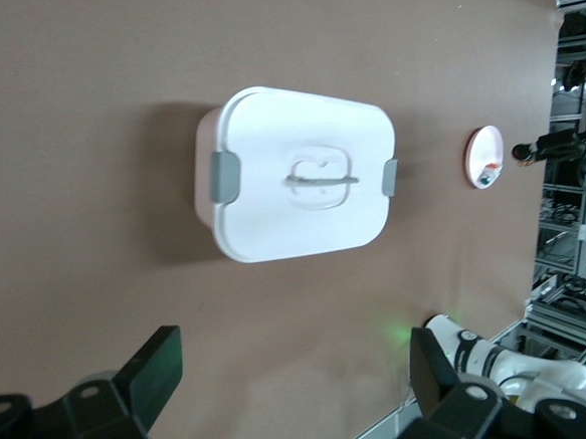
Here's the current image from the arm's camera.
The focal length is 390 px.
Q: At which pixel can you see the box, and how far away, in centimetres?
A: (302,173), 56 cm
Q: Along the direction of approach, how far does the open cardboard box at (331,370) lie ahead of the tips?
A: Open cardboard box not visible
